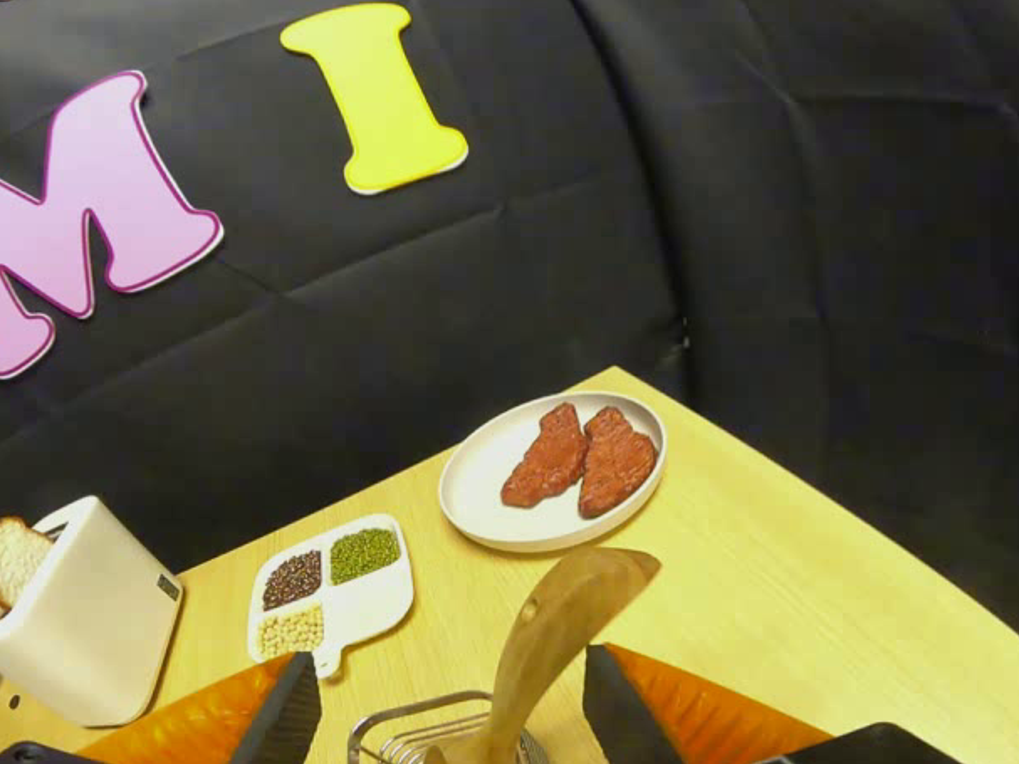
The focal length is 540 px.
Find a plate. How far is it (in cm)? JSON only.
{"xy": [526, 531], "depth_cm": 40.8}
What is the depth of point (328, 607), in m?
0.411
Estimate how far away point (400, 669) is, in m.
0.340
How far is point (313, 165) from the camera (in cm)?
55.6
